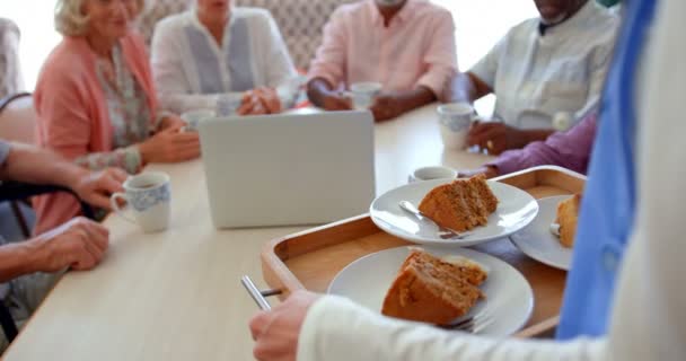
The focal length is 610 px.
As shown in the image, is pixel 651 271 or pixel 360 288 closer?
pixel 651 271

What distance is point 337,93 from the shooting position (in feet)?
6.29

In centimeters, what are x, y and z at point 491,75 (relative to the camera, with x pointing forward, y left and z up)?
(195, -48, 34)

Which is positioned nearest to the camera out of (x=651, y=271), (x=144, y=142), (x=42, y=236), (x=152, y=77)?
(x=651, y=271)

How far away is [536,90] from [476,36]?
2.27 m

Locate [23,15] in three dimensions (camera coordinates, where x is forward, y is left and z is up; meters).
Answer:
(3.81, 2.01, 1.04)

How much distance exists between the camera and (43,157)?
1535 mm

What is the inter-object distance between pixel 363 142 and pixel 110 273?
49 centimetres

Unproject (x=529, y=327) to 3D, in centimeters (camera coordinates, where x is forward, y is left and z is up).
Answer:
(61, -19, -15)

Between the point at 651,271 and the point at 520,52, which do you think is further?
the point at 520,52

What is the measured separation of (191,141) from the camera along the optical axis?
1527 millimetres

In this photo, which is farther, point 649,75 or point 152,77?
point 152,77

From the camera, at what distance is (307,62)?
9.73 feet

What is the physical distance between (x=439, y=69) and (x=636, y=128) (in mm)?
1643

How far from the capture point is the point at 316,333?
21.8 inches

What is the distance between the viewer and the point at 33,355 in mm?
828

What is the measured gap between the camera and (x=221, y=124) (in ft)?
3.47

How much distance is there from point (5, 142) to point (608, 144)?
1.54 meters

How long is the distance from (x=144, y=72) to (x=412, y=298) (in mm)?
1508

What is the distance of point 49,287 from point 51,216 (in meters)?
0.44

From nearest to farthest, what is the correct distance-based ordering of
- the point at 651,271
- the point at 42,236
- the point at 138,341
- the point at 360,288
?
the point at 651,271
the point at 360,288
the point at 138,341
the point at 42,236

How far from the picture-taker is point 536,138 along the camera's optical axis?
1518 millimetres

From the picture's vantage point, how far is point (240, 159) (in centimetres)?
108
